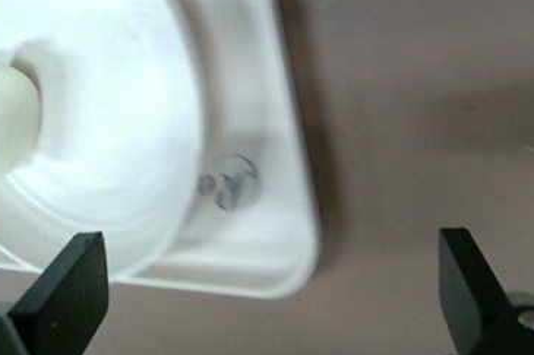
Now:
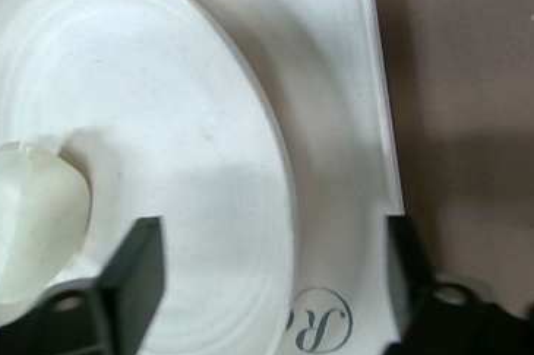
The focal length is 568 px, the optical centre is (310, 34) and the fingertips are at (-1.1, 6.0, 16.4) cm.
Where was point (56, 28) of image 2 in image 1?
out of view
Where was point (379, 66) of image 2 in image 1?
out of view
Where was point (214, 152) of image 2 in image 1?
[138, 48]
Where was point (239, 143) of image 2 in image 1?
[158, 38]
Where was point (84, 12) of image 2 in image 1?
out of view
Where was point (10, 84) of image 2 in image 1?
out of view
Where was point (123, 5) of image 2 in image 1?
out of view
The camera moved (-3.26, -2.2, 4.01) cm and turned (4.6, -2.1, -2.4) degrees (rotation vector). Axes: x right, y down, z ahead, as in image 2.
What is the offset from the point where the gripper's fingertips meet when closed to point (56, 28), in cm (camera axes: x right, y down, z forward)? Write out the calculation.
Same point in image 1: out of view, so can't triangulate
Estimated depth ≈ 25.5 cm
Right of the camera = (x − centre x) × depth ÷ focal length = (56 − 310) × 25.5 ÷ 568 = -11.4 cm
Down from the camera = (y − centre y) × depth ÷ focal length = (28 − 34) × 25.5 ÷ 568 = -0.3 cm
From the fingertips = (right, down, depth) − fingertips = (-11.4, -0.3, 25.5) − (-1.1, 6.0, 16.4) = (-10.3, -6.3, 9.1) cm
If I closed now, would that point be between the fingertips? no
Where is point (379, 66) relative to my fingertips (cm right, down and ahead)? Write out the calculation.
Same point in image 1: out of view, so can't triangulate
Estimated depth ≈ 18.9 cm
Right of the camera = (x − centre x) × depth ÷ focal length = (379 − 310) × 18.9 ÷ 568 = 2.3 cm
Down from the camera = (y − centre y) × depth ÷ focal length = (66 − 34) × 18.9 ÷ 568 = 1.1 cm
From the fingertips = (right, down, depth) − fingertips = (2.3, 1.1, 18.9) − (-1.1, 6.0, 16.4) = (3.4, -4.9, 2.5) cm
If I closed now, would that point be between the fingertips? no
